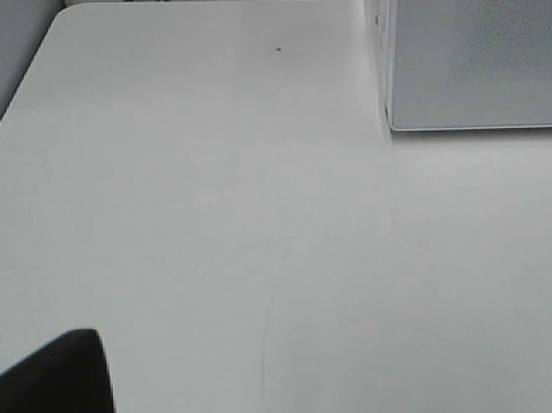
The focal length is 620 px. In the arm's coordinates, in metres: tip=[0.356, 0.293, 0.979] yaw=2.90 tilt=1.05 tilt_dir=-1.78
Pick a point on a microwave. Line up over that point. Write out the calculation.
Microwave: at (494, 39)
Spot straight below the gripper: below the image
Offset right in the image ≈ 0.096 m
Offset up in the image ≈ 0.344 m
Image right, in the arm's axes = (cos(yaw), sin(yaw)) = (cos(2.90), sin(2.90)) = (-0.971, 0.239)
Image up, in the arm's axes = (-sin(yaw), cos(yaw)) = (-0.239, -0.971)
Move = offset right × image right + offset up × image up = 0.096 × (-0.971, 0.239) + 0.344 × (-0.239, -0.971) = (-0.175, -0.311) m
Goal = tip + move = (0.356, 0.293) + (-0.175, -0.311) = (0.181, -0.018) m
Length of the move = √((-0.175)² + (-0.311)²) = 0.357 m
Lined up before moving (within 0.02 m)? 0.357 ≥ 0.02, so no
